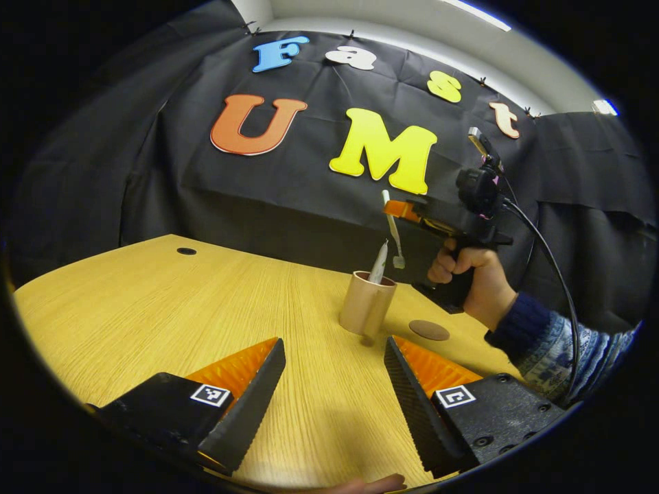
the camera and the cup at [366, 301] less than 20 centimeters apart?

No.

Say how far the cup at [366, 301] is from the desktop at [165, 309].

About 29.4 centimeters.

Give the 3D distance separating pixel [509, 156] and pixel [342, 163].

That's roughly 80.8 centimeters.

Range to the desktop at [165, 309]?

22.9 centimeters or so.

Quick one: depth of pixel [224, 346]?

Pixel [224, 346] sits about 20.8 centimeters away.

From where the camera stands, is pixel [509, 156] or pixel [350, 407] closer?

pixel [350, 407]

